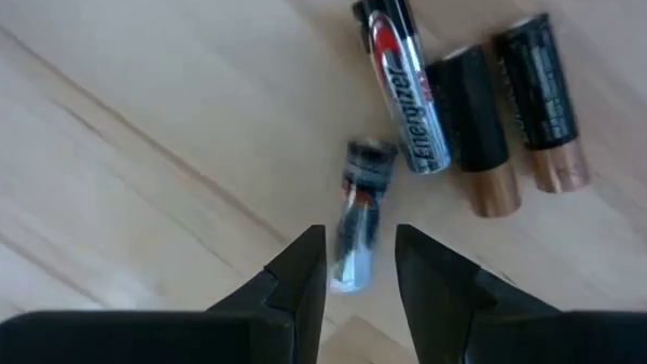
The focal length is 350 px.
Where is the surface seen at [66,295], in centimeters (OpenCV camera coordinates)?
(-10.3, 4.5, 14.0)

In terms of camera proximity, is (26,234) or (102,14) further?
(26,234)

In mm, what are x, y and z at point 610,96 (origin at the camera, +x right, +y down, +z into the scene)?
(85, -25, 102)

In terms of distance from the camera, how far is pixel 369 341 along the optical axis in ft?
0.45

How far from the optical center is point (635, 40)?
96 millimetres

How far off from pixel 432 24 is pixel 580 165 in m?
0.06

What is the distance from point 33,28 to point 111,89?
27 mm

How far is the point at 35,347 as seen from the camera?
3.6cm

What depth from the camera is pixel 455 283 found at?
67mm

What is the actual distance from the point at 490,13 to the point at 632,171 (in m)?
0.07

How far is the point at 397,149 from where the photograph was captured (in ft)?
0.37

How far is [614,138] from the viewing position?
106 millimetres

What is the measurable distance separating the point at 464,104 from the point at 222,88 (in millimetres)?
71

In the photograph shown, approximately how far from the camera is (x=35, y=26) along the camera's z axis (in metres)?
0.11

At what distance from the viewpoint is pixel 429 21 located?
9.8cm

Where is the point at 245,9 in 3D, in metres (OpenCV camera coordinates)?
(-0.022, -0.050, 0.100)

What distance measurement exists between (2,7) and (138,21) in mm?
41

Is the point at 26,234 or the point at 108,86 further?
the point at 26,234

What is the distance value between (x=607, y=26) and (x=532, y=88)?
2.9 centimetres

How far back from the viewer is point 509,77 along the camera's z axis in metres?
0.10

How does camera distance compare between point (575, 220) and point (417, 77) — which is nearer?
point (417, 77)
